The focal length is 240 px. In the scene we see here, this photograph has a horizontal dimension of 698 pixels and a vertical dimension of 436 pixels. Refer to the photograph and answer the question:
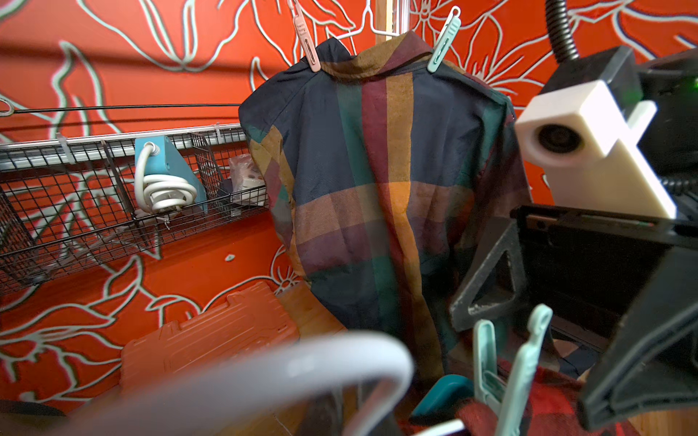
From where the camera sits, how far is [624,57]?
103mm

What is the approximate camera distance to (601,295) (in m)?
0.147

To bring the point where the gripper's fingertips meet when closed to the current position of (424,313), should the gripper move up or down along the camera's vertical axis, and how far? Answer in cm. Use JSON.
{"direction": "down", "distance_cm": 8.3}

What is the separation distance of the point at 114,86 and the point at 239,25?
22.5 centimetres

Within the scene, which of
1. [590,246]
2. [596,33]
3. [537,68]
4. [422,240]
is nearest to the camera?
[590,246]

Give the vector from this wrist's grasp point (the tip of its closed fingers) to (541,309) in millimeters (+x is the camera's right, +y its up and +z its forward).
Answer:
(83, 10, 13)

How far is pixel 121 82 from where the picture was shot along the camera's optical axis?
1.214 feet

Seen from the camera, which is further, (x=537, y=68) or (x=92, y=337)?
(x=537, y=68)

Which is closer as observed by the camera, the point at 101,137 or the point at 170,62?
the point at 101,137

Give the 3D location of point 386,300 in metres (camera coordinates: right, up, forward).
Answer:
(0.053, -0.130, 0.382)

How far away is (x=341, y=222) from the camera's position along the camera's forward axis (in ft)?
1.207

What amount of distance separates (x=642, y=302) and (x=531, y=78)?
61.7 cm

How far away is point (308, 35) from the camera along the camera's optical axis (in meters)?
0.298

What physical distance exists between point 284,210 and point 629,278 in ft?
1.127

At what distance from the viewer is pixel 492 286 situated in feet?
0.605

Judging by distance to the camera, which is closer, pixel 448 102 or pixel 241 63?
pixel 448 102

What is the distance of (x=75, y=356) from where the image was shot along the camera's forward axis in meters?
0.414

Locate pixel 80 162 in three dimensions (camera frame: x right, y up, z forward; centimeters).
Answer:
(-40.3, 6.6, 36.0)

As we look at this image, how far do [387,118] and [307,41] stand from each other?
0.134 metres

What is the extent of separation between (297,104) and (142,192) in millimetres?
209

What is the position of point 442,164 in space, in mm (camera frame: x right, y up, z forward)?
(128, 63, 353)

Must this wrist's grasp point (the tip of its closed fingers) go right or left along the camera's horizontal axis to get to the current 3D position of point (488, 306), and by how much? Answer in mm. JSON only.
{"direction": "right", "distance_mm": 90}

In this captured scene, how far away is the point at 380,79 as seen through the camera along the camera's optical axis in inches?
13.06

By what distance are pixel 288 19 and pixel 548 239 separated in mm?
593

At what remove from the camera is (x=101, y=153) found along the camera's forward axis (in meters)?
0.354

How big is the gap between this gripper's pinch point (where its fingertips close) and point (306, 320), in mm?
509

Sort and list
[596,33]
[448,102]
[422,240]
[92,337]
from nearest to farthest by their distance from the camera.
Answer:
[448,102]
[422,240]
[92,337]
[596,33]
